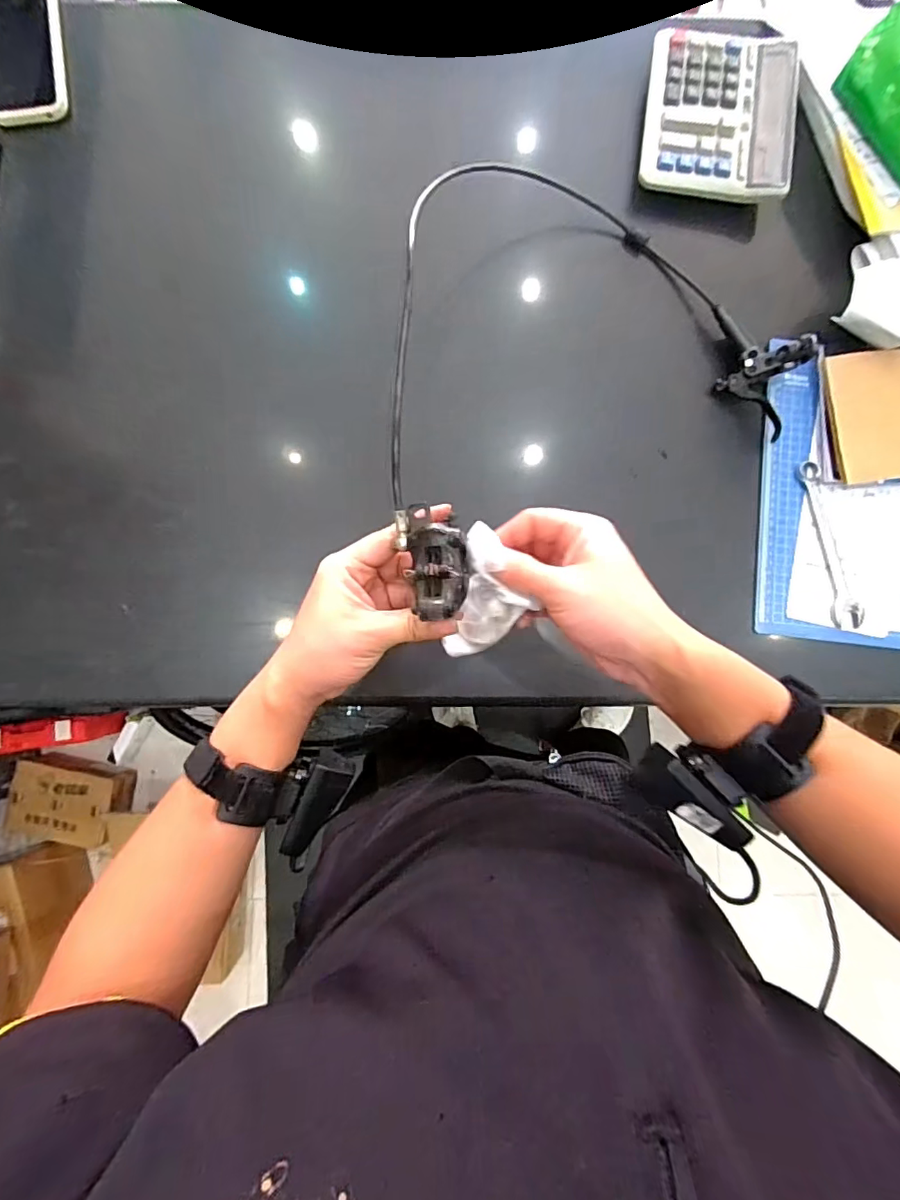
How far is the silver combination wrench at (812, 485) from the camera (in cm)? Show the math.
Opposite edges: (800, 466), (855, 631)
Physical size parallel to the image plane ≈ 17.8 cm
Apparent size = √((855 - 800)² + (631 - 466)²) = 174 px
Focal length ≈ 520 px
Depth = focal length × physical size / apparent size = 520 × 17.8 / 174 = 53.2 cm
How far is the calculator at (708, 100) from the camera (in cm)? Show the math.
Opposite edges: (715, 19), (715, 201)
Physical size parallel to the image plane ≈ 19.4 cm
Apparent size = 201 - 19 = 182 px
Depth = focal length × physical size / apparent size = 520 × 19.4 / 182 = 55.4 cm
